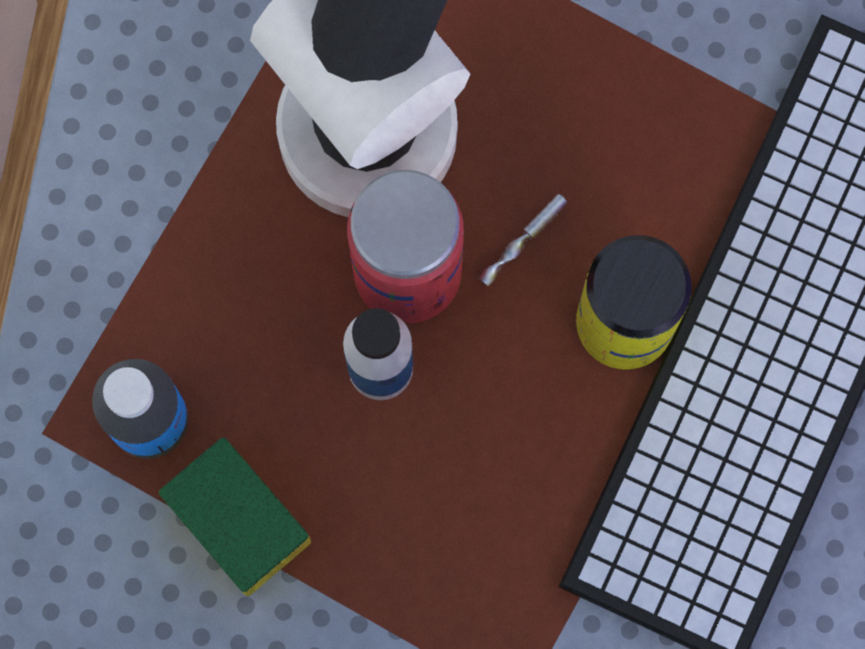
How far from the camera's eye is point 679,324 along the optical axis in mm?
1610

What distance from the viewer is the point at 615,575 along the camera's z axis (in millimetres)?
1573

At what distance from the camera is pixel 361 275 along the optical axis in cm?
153.1

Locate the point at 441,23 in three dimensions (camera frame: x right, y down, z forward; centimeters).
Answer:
(0.6, -20.9, 166.4)

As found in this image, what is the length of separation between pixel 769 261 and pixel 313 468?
0.336 metres

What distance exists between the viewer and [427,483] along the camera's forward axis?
160.2cm

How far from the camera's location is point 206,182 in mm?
1643

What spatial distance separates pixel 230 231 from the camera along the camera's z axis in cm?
163.6

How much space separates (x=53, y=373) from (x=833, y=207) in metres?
0.538

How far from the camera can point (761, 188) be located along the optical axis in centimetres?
162.4

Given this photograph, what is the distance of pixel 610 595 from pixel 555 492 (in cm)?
7.9

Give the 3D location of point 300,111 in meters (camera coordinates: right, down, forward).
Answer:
(-0.089, -0.144, 1.616)

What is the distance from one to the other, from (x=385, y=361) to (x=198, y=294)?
18.0cm

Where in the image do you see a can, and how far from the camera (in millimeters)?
(633,302), 1501 millimeters

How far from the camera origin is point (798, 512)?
62.37 inches

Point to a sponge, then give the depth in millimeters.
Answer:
(235, 516), 1559 millimeters
